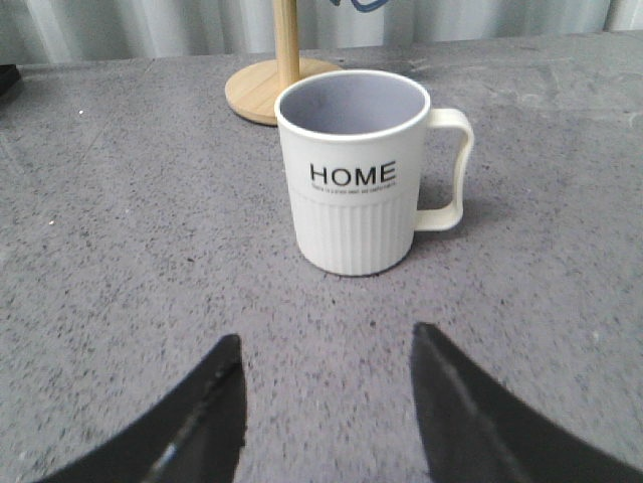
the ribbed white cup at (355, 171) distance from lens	25.1 cm
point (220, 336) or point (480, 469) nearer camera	point (480, 469)
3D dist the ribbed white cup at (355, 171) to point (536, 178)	19.2 cm
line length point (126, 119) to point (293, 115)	26.0 cm
